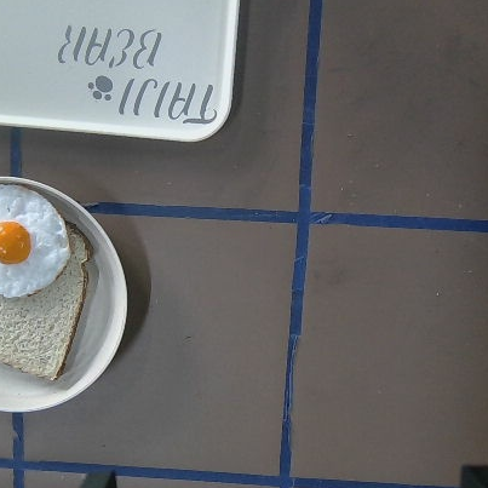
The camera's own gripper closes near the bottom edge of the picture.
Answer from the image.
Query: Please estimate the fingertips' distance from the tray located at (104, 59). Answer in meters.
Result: 0.40 m
